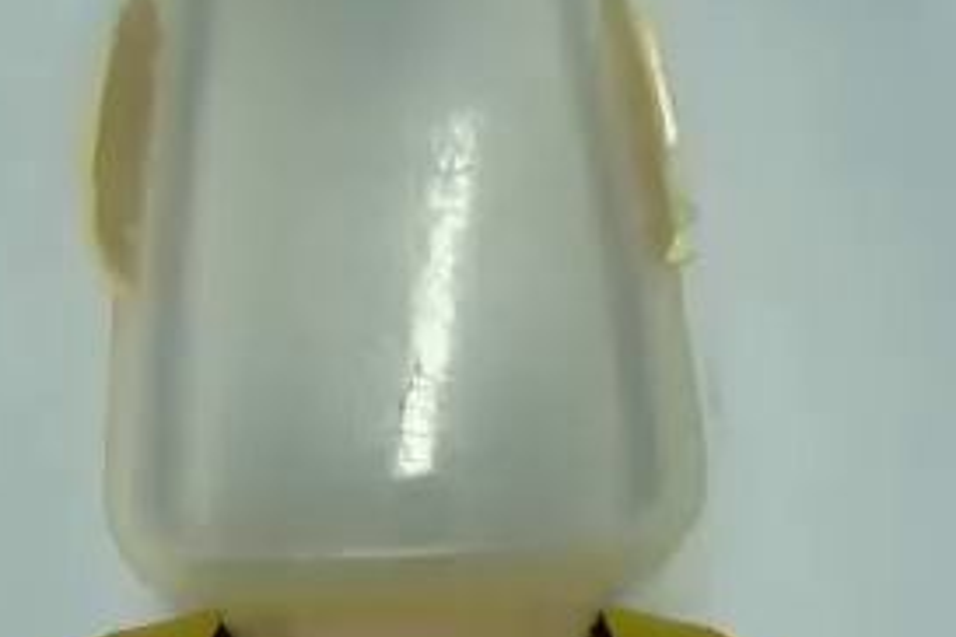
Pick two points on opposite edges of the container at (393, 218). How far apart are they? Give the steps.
Real span: about 11.4 cm
Opposite edges: (113, 298), (676, 270)
Span in the image = sqrt((676 - 113)^2 + (298 - 270)^2) = 564 px
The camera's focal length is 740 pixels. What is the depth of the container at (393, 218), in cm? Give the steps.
Distance = focal length * real span / span in the image = 740 * 11.4 / 564 = 15.0 cm
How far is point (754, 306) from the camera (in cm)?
14.9
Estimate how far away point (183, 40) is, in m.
0.159
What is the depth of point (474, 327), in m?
0.140
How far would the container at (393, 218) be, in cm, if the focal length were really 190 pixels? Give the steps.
Distance = focal length * real span / span in the image = 190 * 11.4 / 564 = 3.8 cm
